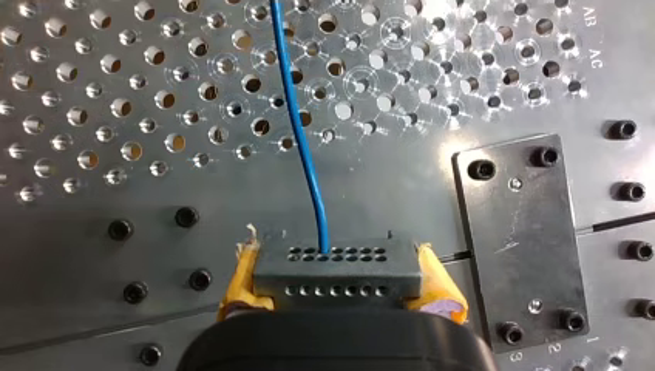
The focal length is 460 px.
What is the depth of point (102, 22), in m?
0.211
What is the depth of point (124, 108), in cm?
21.3
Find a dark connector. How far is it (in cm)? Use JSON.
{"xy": [340, 260], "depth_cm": 11.5}
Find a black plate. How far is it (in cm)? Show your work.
Position in the image: (524, 238)
Endpoints: (505, 143), (540, 344)
Size in pixels = sqrt((540 - 505)^2 + (344 - 143)^2) = 204 px
Actual size ≈ 10.0 cm
Distance from the camera = focal length * actual size / size in pixels = 460 * 10.0 / 204 = 22.5 cm
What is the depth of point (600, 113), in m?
0.226
